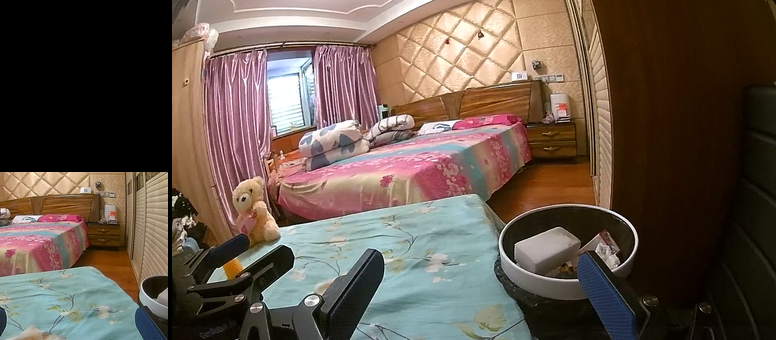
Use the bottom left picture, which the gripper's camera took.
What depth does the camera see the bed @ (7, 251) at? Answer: 0.79 m
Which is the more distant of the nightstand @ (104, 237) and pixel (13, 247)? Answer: the nightstand @ (104, 237)
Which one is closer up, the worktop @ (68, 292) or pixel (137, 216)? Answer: the worktop @ (68, 292)
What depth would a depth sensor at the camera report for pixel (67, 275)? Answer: 0.50 m
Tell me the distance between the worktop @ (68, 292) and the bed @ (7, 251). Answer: 0.54 m
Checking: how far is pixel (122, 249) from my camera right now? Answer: 2.42 m
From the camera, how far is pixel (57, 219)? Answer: 2.12 m
